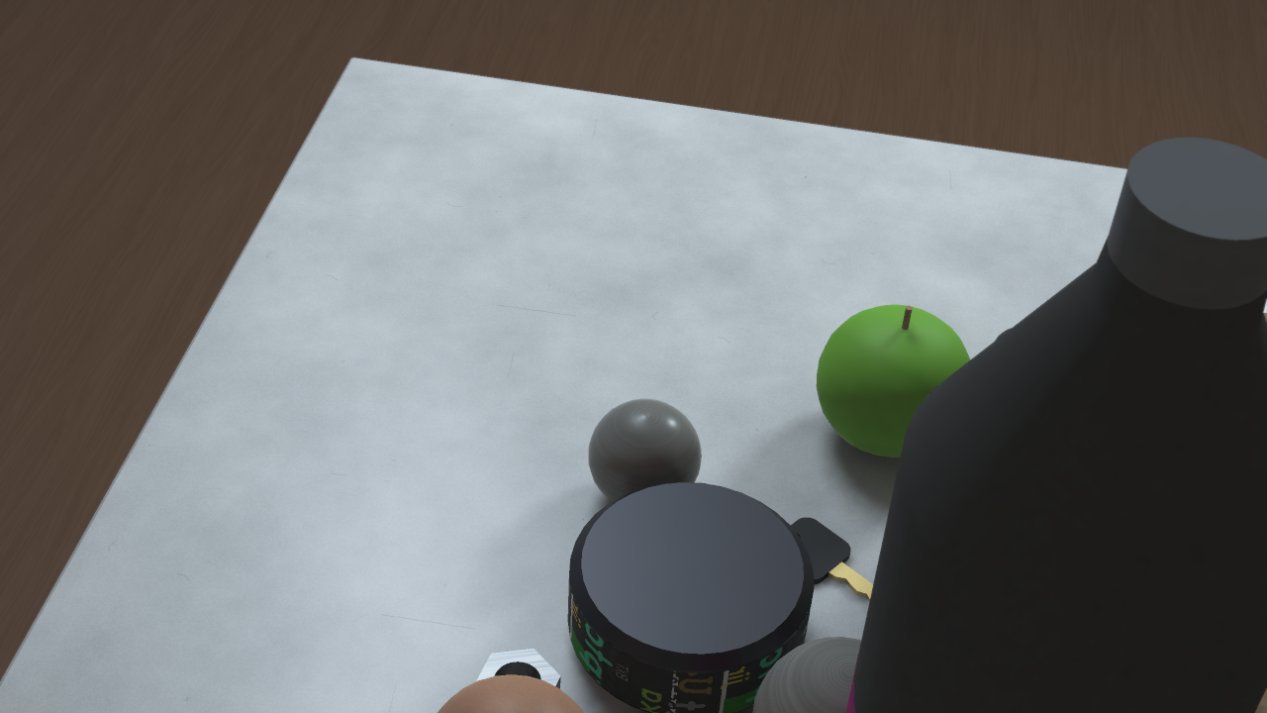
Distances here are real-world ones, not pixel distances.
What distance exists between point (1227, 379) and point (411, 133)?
0.573m

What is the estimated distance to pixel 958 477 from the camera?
347 millimetres

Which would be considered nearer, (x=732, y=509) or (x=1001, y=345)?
(x=1001, y=345)

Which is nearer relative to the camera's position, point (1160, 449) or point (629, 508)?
point (1160, 449)

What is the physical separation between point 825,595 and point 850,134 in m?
0.293

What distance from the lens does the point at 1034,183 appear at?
831 mm

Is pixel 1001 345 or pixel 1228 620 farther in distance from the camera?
pixel 1001 345

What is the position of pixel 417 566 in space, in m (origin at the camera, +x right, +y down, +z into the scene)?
(-0.080, 0.077, 0.641)

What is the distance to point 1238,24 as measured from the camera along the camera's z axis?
2.103 m

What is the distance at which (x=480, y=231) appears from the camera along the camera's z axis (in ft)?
2.579

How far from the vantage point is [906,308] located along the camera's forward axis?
2.159 ft

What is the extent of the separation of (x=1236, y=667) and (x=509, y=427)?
0.394 m

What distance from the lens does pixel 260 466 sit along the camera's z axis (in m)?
0.674

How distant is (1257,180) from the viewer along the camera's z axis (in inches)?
12.31

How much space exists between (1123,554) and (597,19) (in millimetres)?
1780

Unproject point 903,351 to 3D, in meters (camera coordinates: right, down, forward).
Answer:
(0.102, -0.002, 0.658)

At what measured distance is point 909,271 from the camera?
0.778 meters

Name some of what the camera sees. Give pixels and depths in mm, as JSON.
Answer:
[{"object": "can", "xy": [687, 597], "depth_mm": 591}]
